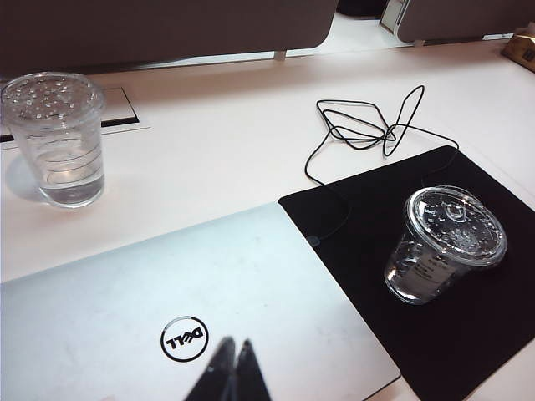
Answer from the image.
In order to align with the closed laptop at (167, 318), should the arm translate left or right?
Left
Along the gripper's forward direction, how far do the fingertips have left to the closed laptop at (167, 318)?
7.2 inches
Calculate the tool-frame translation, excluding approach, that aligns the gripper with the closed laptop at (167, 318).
Left: 3.5 inches; down: 7.1 inches
